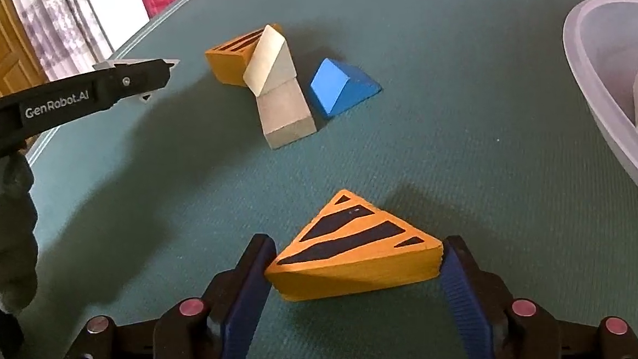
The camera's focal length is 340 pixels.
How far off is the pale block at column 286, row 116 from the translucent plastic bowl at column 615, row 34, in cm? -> Estimated: 22.7 centimetres.
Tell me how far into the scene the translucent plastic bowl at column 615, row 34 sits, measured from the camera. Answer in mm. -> 174 millimetres.
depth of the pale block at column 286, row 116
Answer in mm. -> Looks like 177 millimetres.
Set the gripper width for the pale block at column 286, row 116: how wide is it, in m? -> I'd estimate 0.027 metres.
